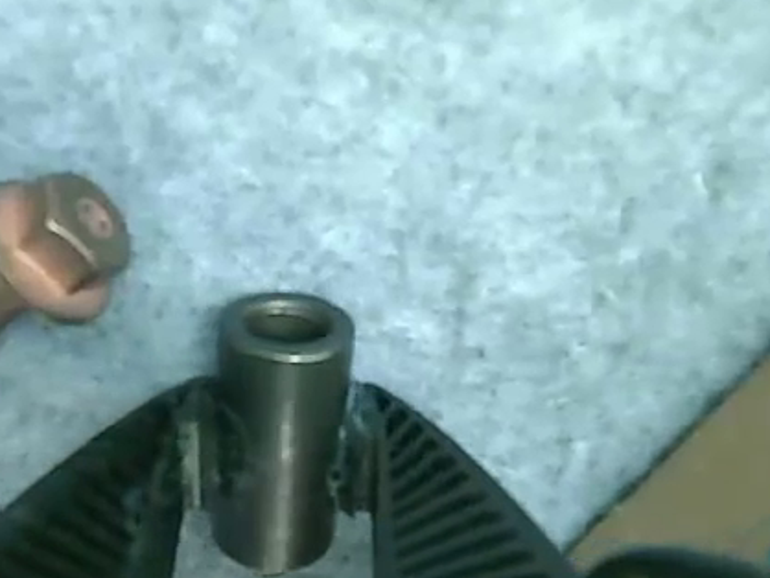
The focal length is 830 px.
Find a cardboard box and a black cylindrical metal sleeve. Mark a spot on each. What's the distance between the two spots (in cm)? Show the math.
Cardboard box: pixel (756, 486), depth ~ 10.5 cm
Black cylindrical metal sleeve: pixel (277, 332), depth ~ 11.1 cm
Offset across the image ~ 6.3 cm
Depth offset = 11.1 - 10.5 = 0.6 cm
Total distance = sqrt(offset across the image**2 + depth offset**2) = sqrt(6.3**2 + 0.6**2) = 6.3 cm
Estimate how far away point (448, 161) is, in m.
0.108
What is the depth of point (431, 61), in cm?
10.4
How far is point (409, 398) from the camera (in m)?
0.121
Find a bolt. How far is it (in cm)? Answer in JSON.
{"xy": [52, 234], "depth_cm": 9.7}
